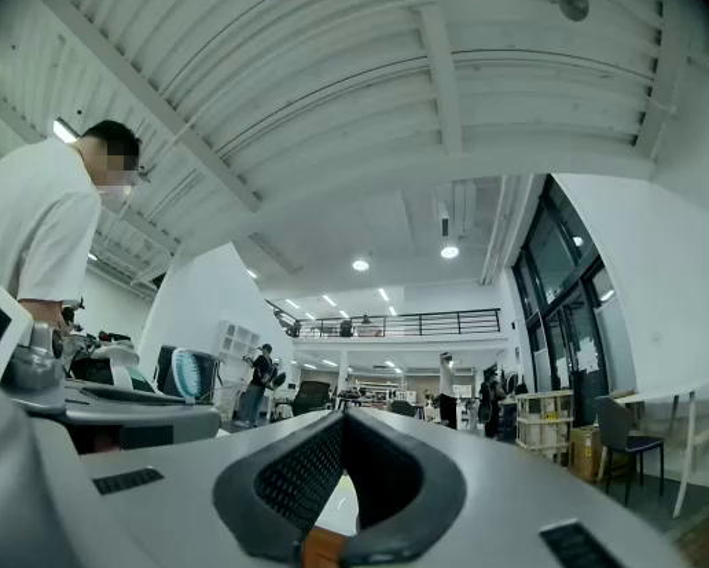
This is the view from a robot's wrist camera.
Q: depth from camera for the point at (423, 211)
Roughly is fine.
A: 5.2 m.
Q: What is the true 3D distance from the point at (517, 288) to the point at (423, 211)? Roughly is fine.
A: 3.3 m.
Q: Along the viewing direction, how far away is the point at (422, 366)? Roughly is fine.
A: 6.6 m.
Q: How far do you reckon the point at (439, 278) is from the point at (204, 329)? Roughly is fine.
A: 6.4 m.
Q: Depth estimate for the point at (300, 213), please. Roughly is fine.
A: 1.8 m.
